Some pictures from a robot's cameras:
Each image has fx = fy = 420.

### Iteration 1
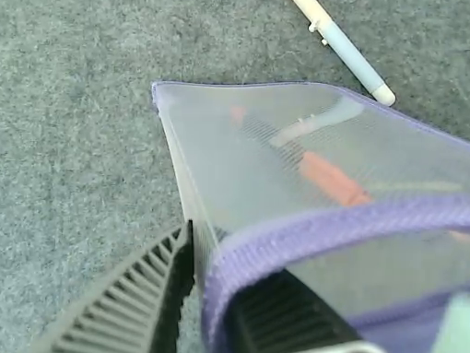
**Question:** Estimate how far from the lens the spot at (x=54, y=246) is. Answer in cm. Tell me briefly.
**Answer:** Approximately 23.7 centimeters.

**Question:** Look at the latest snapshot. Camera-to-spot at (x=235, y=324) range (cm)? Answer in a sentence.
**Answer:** It's 9.7 centimeters away.

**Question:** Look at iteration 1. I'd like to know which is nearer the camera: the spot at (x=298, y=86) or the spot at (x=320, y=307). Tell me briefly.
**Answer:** Closer: the spot at (x=320, y=307)


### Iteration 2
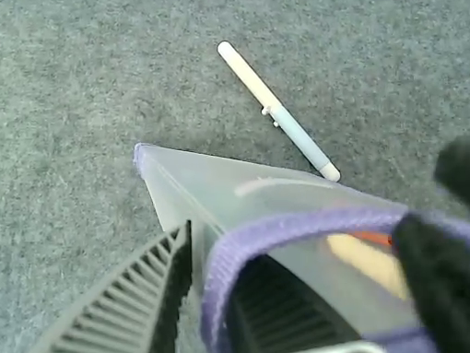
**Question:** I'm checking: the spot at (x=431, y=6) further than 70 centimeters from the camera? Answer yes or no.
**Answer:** No.

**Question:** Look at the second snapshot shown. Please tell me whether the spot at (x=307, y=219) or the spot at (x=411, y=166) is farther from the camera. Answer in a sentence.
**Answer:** The more distant is the spot at (x=411, y=166).


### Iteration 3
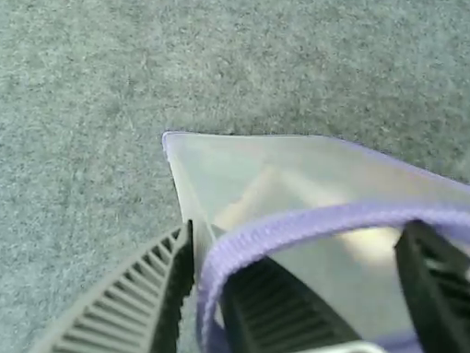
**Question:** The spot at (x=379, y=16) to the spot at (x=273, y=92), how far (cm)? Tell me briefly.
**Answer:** Roughly 9.0 centimeters.

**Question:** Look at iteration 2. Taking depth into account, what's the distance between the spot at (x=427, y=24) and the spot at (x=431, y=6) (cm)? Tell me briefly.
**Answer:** About 1.6 centimeters, straight-line.

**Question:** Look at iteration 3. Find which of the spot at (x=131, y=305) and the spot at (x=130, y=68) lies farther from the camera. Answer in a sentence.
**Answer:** It would be the spot at (x=130, y=68).


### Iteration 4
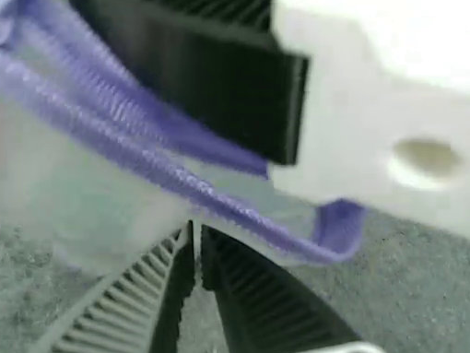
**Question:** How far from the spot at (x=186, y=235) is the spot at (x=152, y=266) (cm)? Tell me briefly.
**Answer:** Roughly 1.9 centimeters.

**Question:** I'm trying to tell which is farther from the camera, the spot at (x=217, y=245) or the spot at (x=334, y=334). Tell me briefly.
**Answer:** Farther: the spot at (x=217, y=245)

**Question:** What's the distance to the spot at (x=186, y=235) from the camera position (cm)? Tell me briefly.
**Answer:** 12.7 centimeters, roughly.

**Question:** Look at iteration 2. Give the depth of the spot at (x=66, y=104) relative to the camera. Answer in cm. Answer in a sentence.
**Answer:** It's about 26.7 centimeters away.

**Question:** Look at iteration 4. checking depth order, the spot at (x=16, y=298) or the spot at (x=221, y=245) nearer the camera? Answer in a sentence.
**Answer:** The closer one is the spot at (x=221, y=245).

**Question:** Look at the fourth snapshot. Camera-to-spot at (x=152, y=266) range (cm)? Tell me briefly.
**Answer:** Around 11.0 centimeters.

